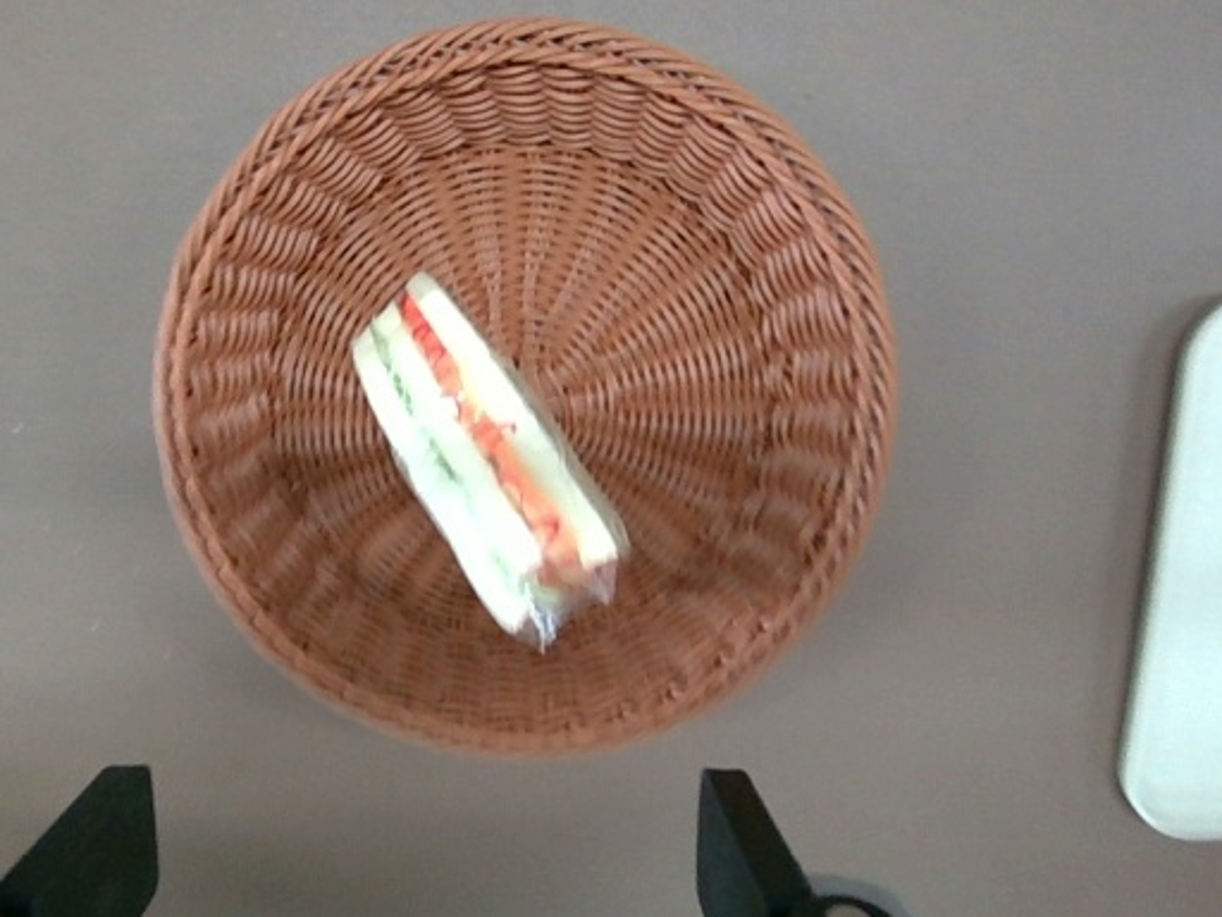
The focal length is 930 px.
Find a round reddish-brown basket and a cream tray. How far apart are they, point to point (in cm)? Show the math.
Round reddish-brown basket: pixel (247, 259), depth ≈ 36.9 cm
Cream tray: pixel (1201, 593), depth ≈ 43.7 cm
Offset across the image ≈ 45.7 cm
Depth offset = 43.7 - 36.9 = 6.8 cm
Total distance = √(offset across the image² + depth offset²) = √(45.7² + 6.8²) = 46.2 cm
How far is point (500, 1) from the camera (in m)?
0.384
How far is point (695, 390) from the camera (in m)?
0.409
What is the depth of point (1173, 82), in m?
0.389
